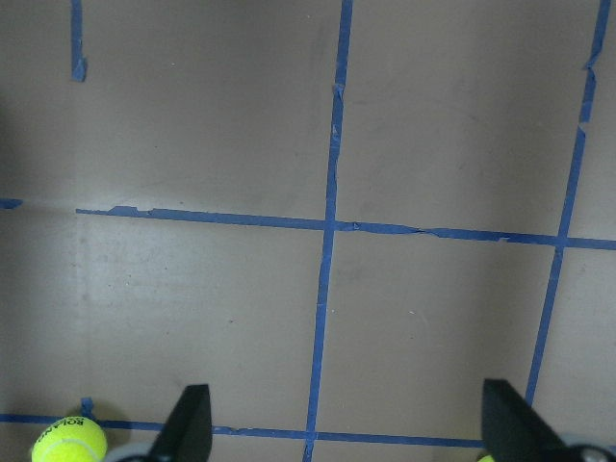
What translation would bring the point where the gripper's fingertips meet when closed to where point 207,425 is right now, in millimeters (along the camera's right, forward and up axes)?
(-44, -20, -2)

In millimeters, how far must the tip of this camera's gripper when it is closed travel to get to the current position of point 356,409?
360

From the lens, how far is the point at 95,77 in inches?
16.18

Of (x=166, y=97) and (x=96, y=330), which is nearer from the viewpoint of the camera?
(x=166, y=97)

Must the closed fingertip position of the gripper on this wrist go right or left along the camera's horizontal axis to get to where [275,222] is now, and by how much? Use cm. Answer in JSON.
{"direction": "left", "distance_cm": 4.9}

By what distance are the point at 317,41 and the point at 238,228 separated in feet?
0.630

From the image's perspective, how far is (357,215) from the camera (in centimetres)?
44.3

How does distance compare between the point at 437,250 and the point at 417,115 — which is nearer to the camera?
the point at 417,115

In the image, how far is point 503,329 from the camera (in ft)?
1.553

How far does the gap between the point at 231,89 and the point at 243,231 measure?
0.136 meters

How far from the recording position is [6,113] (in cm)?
41.6

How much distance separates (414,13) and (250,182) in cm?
21.7

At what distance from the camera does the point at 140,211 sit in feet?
1.437

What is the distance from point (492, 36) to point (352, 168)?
0.177 meters

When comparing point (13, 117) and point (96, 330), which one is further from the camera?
point (96, 330)

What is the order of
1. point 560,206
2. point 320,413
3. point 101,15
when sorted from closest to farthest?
point 101,15
point 560,206
point 320,413

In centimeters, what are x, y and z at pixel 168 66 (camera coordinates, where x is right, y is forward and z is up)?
(-13.4, 41.0, 14.9)

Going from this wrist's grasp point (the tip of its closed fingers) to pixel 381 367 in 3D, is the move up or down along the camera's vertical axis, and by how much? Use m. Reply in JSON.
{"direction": "down", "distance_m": 0.090}

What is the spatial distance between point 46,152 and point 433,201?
1.240 ft

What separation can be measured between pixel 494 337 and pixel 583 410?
144 mm

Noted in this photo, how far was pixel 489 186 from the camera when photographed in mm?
440

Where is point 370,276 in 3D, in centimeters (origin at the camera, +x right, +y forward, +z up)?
(5.8, 45.7, -5.0)

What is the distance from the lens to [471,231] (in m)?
0.450

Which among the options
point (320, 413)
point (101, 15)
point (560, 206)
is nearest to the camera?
point (101, 15)

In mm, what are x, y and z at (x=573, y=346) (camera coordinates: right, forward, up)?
(281, 480, -129)

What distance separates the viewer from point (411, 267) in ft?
1.496

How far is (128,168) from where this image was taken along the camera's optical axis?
0.429m
